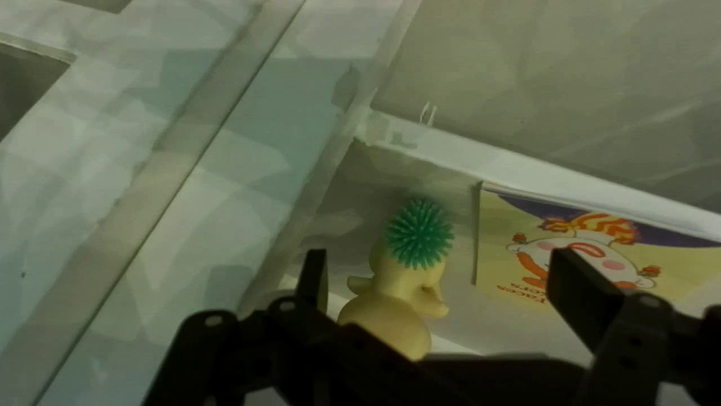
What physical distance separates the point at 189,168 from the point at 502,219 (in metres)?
0.154

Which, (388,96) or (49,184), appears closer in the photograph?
(49,184)

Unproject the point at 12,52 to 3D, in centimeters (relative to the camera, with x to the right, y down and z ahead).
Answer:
(-18.3, -8.0, 21.6)

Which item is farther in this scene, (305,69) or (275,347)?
(305,69)

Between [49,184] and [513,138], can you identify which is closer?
[49,184]

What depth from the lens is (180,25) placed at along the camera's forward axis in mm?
171

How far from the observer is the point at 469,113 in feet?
1.862

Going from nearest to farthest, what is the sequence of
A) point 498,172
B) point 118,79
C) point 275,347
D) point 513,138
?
point 275,347, point 118,79, point 498,172, point 513,138

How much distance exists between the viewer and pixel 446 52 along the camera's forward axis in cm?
49.3

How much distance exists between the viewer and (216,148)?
16.1 cm

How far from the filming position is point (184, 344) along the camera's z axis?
0.320 feet

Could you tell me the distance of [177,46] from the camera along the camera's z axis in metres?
0.165

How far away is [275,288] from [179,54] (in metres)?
0.100

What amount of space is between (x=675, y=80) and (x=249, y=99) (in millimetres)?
442

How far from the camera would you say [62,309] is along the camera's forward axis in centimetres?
12.7

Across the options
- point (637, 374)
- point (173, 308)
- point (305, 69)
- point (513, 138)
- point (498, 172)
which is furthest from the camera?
point (513, 138)

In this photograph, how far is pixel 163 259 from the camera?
0.143 metres

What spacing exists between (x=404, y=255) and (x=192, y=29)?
149 millimetres

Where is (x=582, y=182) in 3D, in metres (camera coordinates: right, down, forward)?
(0.105, -0.011, 0.199)

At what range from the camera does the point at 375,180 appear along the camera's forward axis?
244mm

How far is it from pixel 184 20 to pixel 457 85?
1.372 feet

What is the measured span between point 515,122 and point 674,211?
0.386 metres

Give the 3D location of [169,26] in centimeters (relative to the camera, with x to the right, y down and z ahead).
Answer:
(-8.0, -7.4, 17.0)
